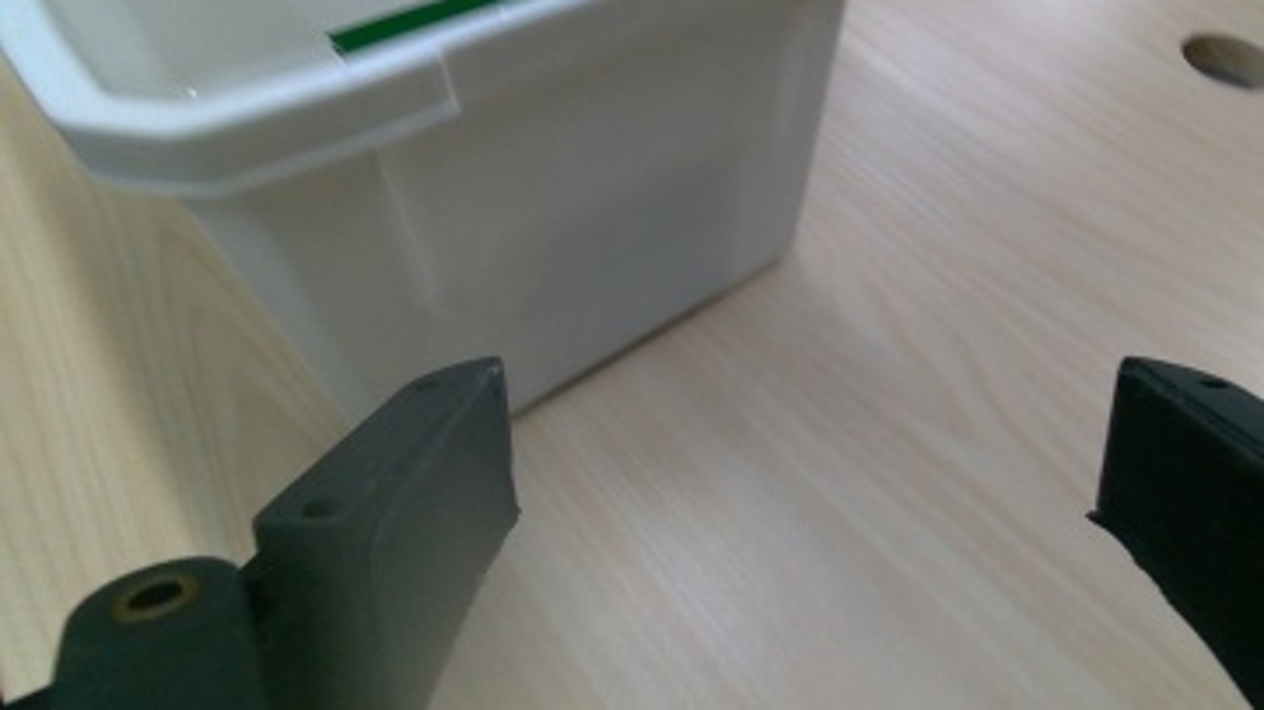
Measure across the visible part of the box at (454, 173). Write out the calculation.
True size ≈ 16.8 cm
Edge pixels: (96, 173), (807, 173)
Size in pixels = 807 − 96 = 711 px
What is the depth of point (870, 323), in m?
0.258
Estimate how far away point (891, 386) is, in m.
0.243
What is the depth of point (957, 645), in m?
0.197
